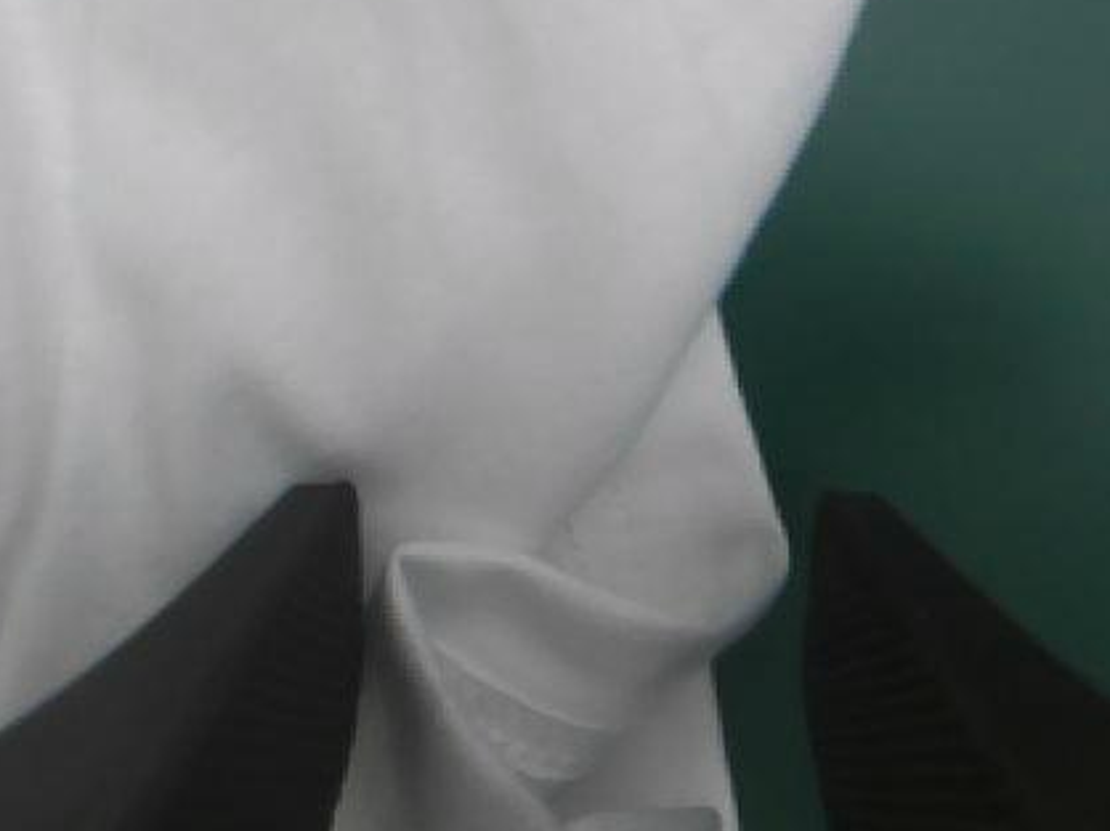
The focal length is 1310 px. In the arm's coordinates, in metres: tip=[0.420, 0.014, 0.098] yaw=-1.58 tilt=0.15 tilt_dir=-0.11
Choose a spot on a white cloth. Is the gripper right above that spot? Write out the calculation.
White cloth: pixel (274, 75)
Where the gripper would land: (582, 527)
Gap right in the image ≈ -0.030 m
Gap up in the image ≈ 0.045 m
Image right, in the arm's axes = (cos(yaw), sin(yaw)) = (cos(-1.58), sin(-1.58)) = (-0.009, -1.000)
Image up, in the arm's axes = (-sin(yaw), cos(yaw)) = (1.000, -0.009)
Move = gap right × image right + gap up × image up = -0.030 × (-0.009, -1.000) + 0.045 × (1.000, -0.009) = (0.045, 0.030) m
Goal = tip + move = (0.420, 0.014) + (0.045, 0.030) = (0.465, 0.044) m
Length of the move = √(0.045² + 0.030²) = 0.054 m
Lined up (within 0.02 m)? 0.054 ≥ 0.02, so no
